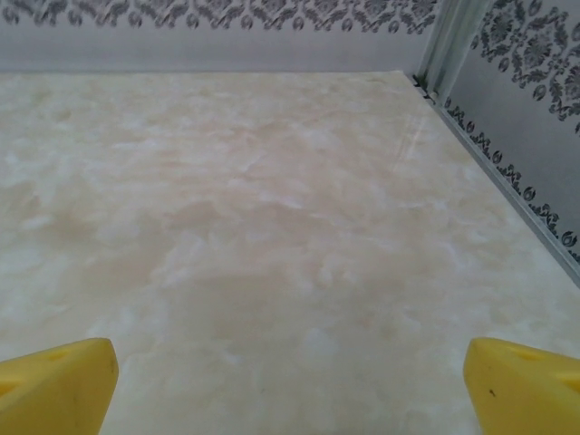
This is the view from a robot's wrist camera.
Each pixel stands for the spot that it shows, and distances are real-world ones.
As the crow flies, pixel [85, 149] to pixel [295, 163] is 6.9 inches.
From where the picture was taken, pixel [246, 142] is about 12.6 inches away.
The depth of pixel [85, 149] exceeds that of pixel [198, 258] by 2.4 inches.
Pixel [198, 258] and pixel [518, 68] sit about 15.5 inches from each other.
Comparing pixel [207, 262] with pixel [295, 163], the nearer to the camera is pixel [207, 262].
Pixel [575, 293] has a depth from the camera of 9.6 inches.
